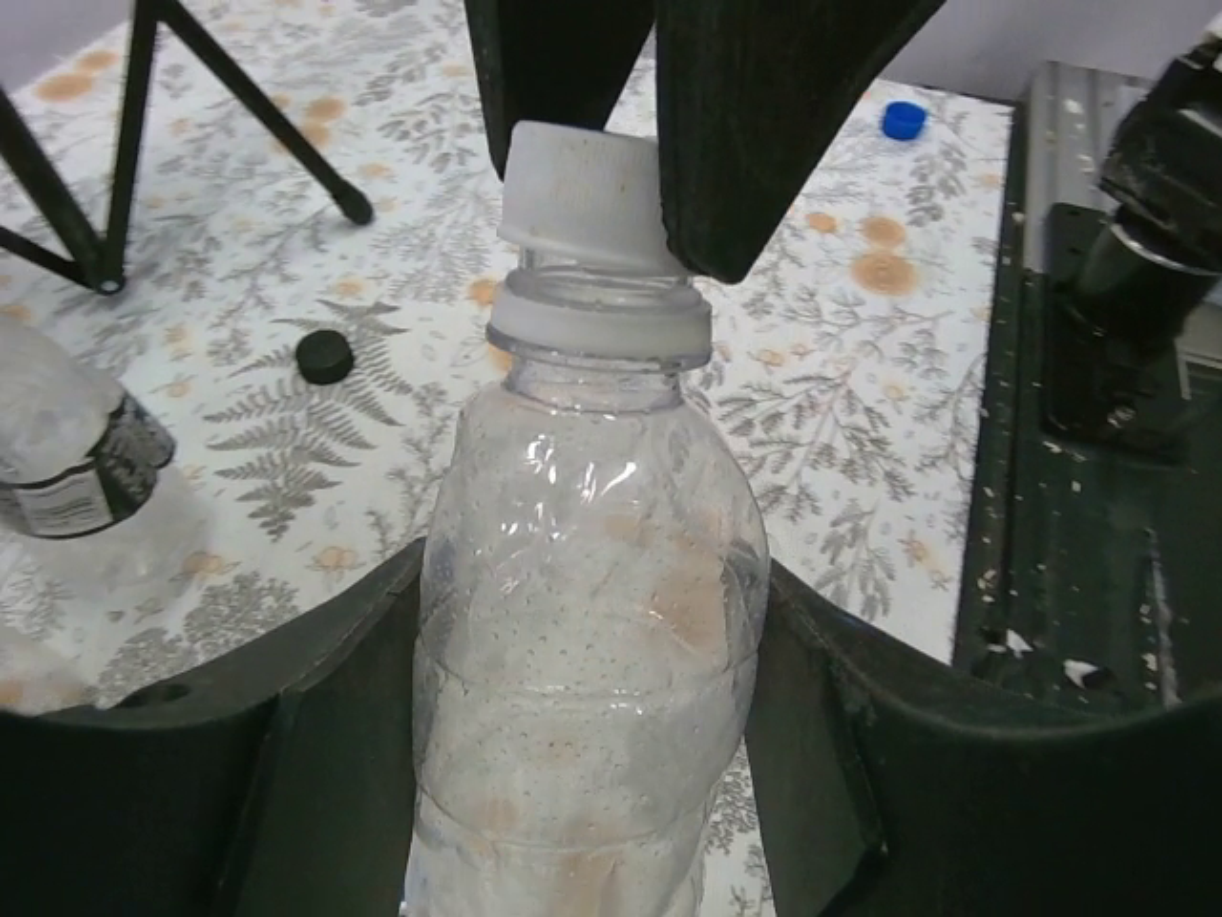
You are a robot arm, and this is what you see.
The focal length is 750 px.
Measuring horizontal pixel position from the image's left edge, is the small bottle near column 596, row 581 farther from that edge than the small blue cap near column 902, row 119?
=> No.
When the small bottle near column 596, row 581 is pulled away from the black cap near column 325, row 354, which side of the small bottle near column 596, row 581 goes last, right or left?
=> Left.
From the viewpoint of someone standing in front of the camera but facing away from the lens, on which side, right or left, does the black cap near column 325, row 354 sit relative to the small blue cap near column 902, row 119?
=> Left.
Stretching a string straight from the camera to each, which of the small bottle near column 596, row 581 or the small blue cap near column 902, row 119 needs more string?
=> The small blue cap.
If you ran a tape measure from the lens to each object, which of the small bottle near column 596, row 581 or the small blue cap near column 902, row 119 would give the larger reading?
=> The small blue cap.
